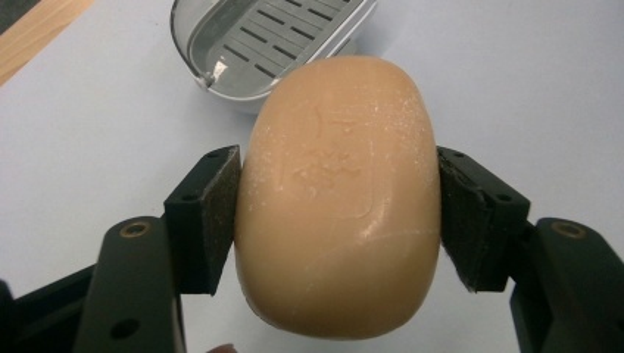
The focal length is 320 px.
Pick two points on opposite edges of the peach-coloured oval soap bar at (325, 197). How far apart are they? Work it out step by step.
Actual size ≈ 5.4 cm
Endpoints: (239, 197), (439, 197)
Size in the image = 439 - 239 = 200 px
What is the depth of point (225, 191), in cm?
8.7
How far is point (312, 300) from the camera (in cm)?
7.3
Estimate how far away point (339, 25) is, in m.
0.181
